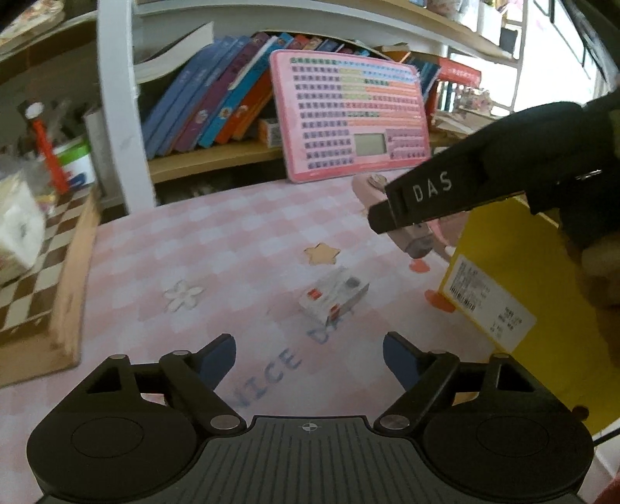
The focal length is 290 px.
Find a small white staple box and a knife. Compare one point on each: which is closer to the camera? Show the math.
Small white staple box: pixel (335, 297), depth: about 22.7 cm
Knife: pixel (415, 237), depth: about 16.1 cm
Comparison: 16.1 < 22.7
Answer: knife
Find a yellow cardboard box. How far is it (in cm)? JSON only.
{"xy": [515, 287], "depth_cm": 18.0}
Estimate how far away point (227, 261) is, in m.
0.276
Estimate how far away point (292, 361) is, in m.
0.197
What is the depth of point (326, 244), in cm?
30.4
